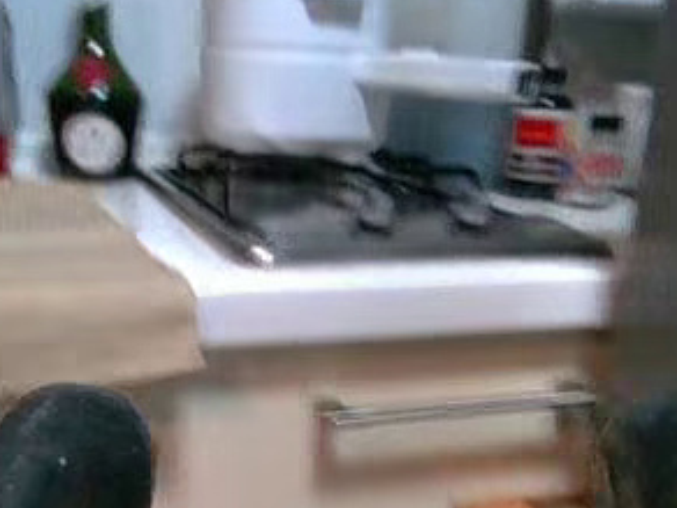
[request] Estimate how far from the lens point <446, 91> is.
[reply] Around 83.6 cm
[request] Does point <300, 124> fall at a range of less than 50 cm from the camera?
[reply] Nope
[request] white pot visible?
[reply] Yep
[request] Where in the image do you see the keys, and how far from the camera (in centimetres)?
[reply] Not in frame
